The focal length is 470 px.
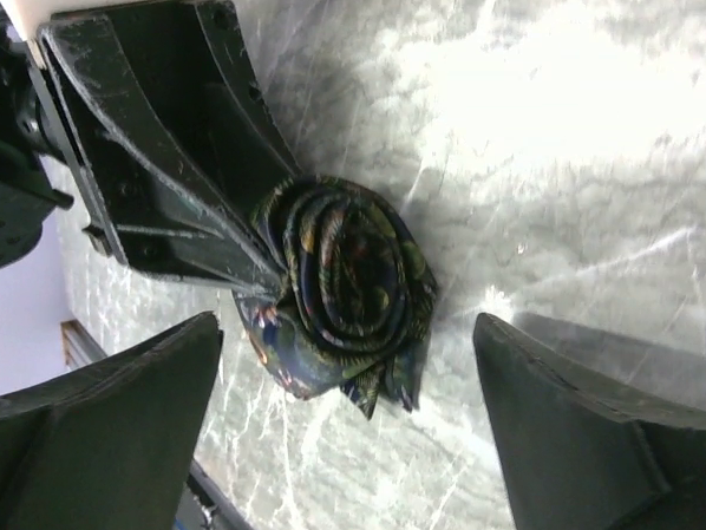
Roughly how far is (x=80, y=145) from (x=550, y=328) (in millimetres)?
178

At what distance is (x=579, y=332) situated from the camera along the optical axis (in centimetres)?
13.9

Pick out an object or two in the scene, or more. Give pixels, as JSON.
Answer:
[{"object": "coiled tie", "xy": [347, 281]}]

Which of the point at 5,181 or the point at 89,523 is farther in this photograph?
the point at 5,181

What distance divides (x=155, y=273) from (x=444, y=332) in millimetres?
125

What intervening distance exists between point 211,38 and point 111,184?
0.072 metres

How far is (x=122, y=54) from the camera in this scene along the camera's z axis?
6.49 inches

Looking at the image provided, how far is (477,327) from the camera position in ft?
0.515

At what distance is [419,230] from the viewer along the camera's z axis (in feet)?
0.588

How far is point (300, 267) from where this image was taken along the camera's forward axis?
0.158 m

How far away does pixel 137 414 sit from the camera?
9.6 cm

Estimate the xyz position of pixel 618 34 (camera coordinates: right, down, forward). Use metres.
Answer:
(0.070, -0.060, 0.120)

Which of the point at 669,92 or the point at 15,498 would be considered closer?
the point at 15,498

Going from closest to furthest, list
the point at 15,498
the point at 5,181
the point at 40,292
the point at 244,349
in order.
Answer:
the point at 15,498 < the point at 5,181 < the point at 244,349 < the point at 40,292

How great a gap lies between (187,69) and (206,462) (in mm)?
317

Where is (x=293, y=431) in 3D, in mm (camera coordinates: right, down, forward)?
(-35, 98, 274)

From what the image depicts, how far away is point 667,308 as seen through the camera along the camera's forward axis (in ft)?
0.396

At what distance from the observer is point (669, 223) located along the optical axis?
0.117 metres
